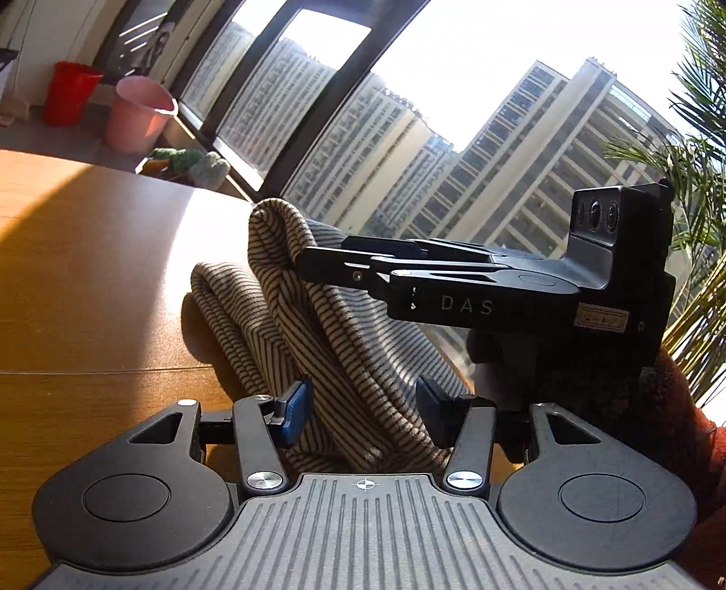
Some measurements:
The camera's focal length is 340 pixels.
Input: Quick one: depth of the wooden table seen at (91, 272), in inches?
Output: ~7.0 in
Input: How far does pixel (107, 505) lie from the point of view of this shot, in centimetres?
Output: ~4.7 cm
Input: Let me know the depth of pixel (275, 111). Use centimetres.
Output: ~139.0 cm
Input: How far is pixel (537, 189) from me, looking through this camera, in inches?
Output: ~37.4 in
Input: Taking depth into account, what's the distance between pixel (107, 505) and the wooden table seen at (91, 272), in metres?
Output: ~0.196 m
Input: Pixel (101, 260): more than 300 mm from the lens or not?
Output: no
